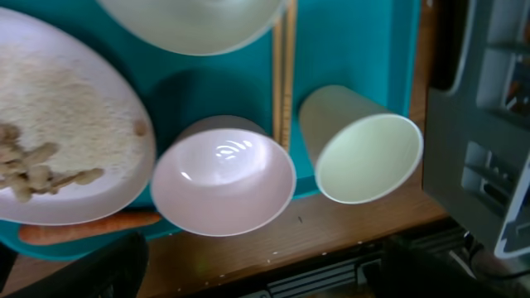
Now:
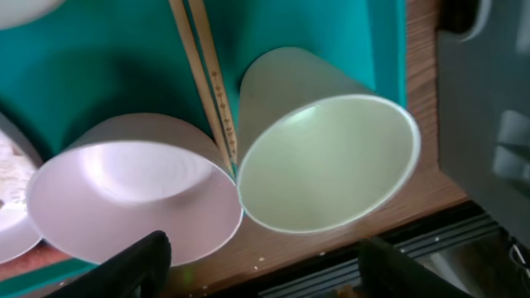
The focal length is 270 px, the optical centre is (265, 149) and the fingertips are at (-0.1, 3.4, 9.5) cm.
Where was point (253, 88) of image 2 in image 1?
[312, 108]
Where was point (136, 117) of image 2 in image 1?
[225, 117]
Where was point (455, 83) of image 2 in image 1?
[438, 122]
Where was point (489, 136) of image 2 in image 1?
[459, 160]
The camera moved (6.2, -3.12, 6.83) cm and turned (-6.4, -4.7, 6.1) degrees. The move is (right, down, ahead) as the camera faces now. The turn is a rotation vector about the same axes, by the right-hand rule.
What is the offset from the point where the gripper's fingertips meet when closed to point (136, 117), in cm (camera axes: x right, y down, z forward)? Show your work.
Same point in image 1: (225, 117)
Lens distortion: small
Corrected for the turn = (225, 117) rotated by (6.4, 4.7, -6.1) degrees = (242, 90)
Shift in x = 242 - 136 = 106 px
Pixels from centre = 242 - 265 = -23 px
Depth = (focal length * move right - pixels from centre * move ahead) / shift = (270 * 6.2 - (-23) * 6.83) / 106 = (1674 - (-157.09)) / 106 = 1831.09 / 106 = 17.3 cm
Right of the camera = (x - centre x) * depth / focal length = (136 - 265) * 17.3 / 270 = -8.3 cm
Down from the camera = (y - centre y) * depth / focal length = (117 - 149) * 17.3 / 270 = -2.1 cm
Offset = (right, down, depth) - fingertips = (-8.3, -2.1, 17.3) - (-0.1, 3.4, 9.5) = (-8.2, -5.5, 7.8) cm
If I closed now, would that point be between the fingertips? no
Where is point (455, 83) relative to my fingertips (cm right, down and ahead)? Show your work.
Same point in image 1: (438, 122)
Lens distortion: small
Corrected for the turn = (438, 122) rotated by (6.4, 4.7, -6.1) degrees = (470, 67)
Shift in y = 67 - 83 = -16 px
Pixels from centre = 67 - 149 = -82 px
Depth = (focal length * move down - pixels from centre * move ahead) / shift = (270 * (-3.12) - (-82) * 6.83) / (-16) = (-842.4 - (-560.06)) / (-16) = -282.34 / (-16) = 17.6 cm
Right of the camera ~ 12.6 cm
Down from the camera ~ -4.4 cm
Offset = (right, down, depth) - fingertips = (12.6, -4.4, 17.6) - (-0.1, 3.4, 9.5) = (12.7, -7.8, 8.1) cm
If I closed now, would that point be between the fingertips? no
